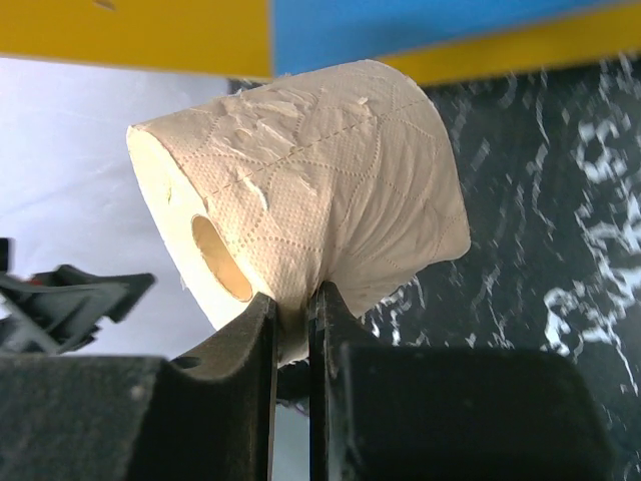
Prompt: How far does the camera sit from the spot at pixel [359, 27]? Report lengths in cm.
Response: Around 25.7 cm.

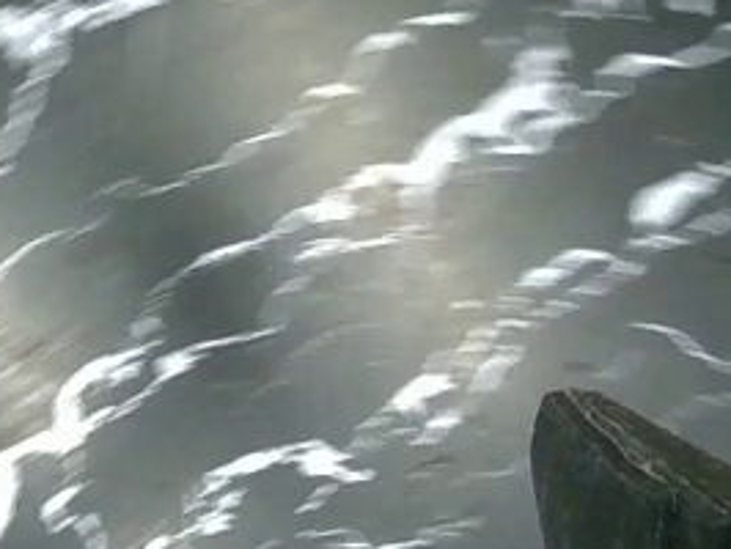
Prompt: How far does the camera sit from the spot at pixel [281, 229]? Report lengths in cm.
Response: Around 33.8 cm.

